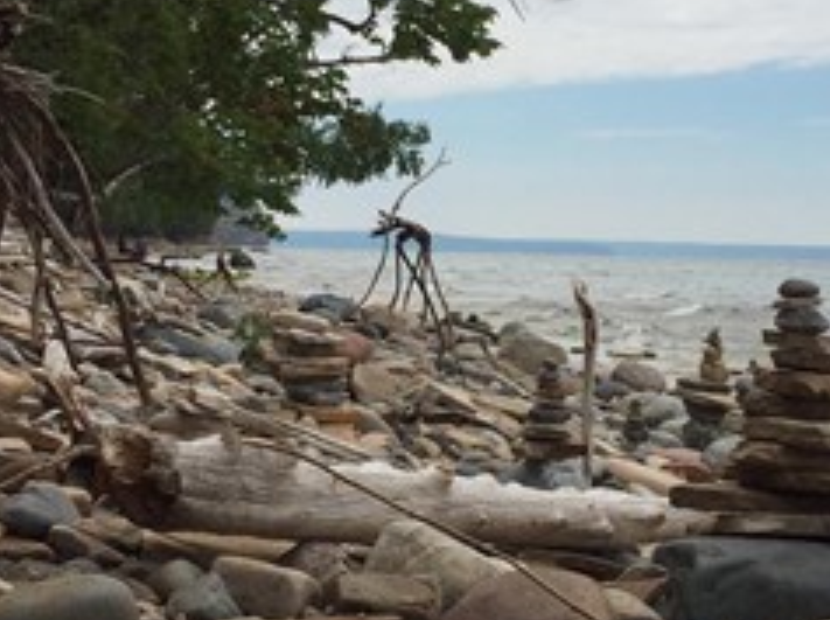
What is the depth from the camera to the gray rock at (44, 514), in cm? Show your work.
Edges: (0, 510), (80, 511)
Real size parallel to the image plane: about 37.9 cm
Size in pixels = sqrt((80 - 0)^2 + (511 - 510)^2) = 80 px
Focal length: about 1540 px
Depth = focal length * real size / size in pixels = 1540 * 37.9 / 80 = 729.6 cm
